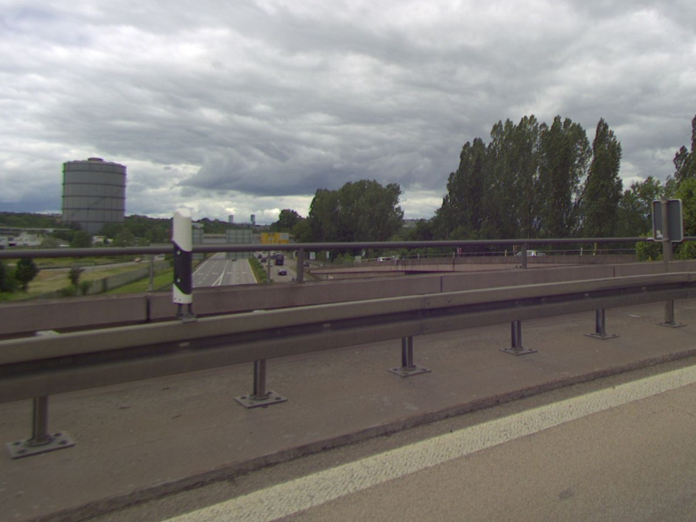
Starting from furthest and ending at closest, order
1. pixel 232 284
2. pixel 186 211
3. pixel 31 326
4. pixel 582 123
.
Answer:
1. pixel 582 123
2. pixel 31 326
3. pixel 232 284
4. pixel 186 211

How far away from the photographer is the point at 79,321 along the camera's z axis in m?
74.2

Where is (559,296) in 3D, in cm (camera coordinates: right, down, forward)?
(205, 33, 566)

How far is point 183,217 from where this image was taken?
150 inches

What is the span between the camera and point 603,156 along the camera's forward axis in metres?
59.8

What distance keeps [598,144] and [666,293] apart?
6630 centimetres

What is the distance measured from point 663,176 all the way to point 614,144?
24.4 ft

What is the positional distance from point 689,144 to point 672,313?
53802 mm

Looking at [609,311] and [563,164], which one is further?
[563,164]

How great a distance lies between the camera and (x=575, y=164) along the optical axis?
69678mm

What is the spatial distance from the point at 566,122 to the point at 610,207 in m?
20.0

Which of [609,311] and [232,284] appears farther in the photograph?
[609,311]

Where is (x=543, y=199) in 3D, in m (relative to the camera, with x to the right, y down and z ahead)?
(25.04, -7.52, 74.26)

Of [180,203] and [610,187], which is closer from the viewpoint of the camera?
[180,203]

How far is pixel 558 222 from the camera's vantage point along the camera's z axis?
2677 inches

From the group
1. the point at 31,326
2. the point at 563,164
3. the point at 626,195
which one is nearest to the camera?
the point at 31,326

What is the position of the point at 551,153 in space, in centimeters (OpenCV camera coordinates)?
(2568, -1301, 7264)

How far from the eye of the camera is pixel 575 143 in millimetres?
73784

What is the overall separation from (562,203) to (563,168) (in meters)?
4.37

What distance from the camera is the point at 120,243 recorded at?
15.9 feet

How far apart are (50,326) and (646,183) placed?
6512 centimetres

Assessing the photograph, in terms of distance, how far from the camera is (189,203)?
12.6ft

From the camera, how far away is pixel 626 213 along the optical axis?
61133 millimetres
